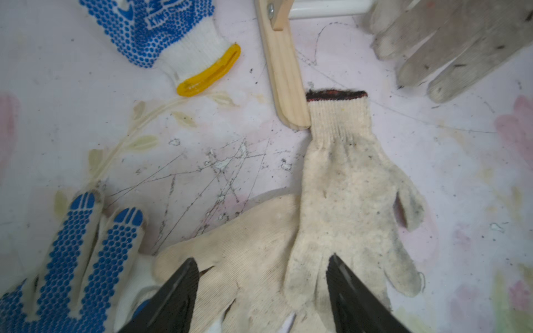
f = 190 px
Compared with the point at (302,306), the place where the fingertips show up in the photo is higher.
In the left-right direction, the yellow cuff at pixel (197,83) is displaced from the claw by 6.3 centimetres left.
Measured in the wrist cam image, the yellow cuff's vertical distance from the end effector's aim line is 6.9 centimetres up.
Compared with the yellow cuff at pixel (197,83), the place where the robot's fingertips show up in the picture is lower.
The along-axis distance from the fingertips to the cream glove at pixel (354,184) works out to 9.0 centimetres.
